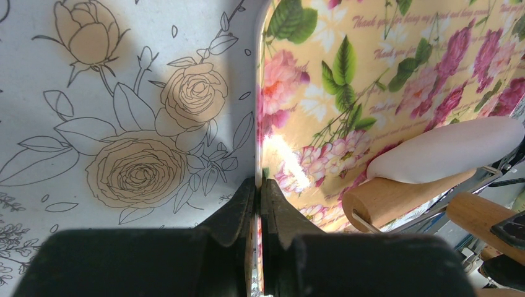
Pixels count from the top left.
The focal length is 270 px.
Check the distance from my fingertips to the wooden handle at (383, 198). Answer in a sentence.
Answer:
The distance from the fingertips to the wooden handle at (383, 198) is 9.2 centimetres.
In image terms, is the smooth white dough at (464, 145) left of the end effector? True or false?
Answer:
false
Does the TCP fall short of the smooth white dough at (464, 145) after 5.6 centimetres along its heading? True or false?
Answer:
false
